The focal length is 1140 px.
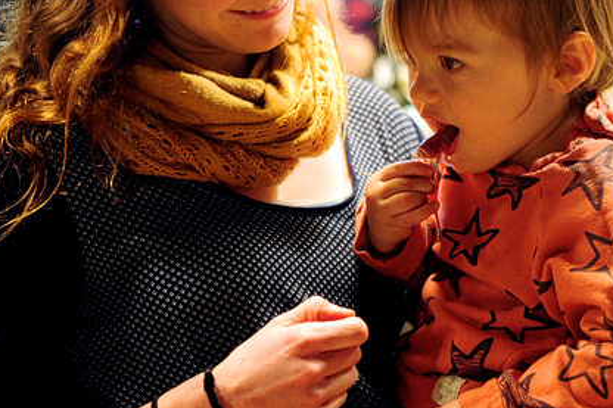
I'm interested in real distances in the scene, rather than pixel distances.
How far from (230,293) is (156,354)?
9cm

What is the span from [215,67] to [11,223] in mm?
251

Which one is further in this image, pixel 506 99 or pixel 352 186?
pixel 352 186

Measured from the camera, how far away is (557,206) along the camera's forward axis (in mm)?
965

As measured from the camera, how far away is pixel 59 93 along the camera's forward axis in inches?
40.0

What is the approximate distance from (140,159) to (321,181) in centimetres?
22

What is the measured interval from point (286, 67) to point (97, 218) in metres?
0.24

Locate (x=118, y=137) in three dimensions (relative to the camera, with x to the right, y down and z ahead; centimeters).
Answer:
(-17, -6, 104)

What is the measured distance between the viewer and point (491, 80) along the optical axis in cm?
99

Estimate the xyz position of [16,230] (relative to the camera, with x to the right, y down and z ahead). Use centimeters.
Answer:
(-25, 2, 101)

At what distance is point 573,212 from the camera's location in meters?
0.95

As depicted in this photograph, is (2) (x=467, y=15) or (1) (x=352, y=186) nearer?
(2) (x=467, y=15)

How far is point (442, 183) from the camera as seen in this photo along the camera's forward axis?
111 cm

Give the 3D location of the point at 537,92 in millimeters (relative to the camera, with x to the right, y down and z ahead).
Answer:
(206, -100, 1003)

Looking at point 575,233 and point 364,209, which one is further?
point 364,209

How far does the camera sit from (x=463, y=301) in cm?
107

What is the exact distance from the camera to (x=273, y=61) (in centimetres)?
113

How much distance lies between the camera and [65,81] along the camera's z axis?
3.31 ft

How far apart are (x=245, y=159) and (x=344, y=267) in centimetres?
16

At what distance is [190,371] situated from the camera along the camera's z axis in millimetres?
1058

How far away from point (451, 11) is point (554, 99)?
13cm
